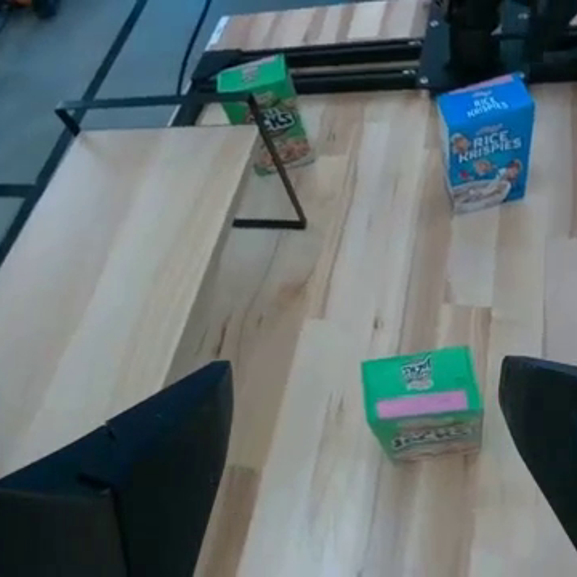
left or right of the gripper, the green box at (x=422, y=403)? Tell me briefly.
Right, judging by the image.
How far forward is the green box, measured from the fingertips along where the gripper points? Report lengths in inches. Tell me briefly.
About 7 inches, forward only.
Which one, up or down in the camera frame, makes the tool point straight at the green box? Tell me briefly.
It's down.
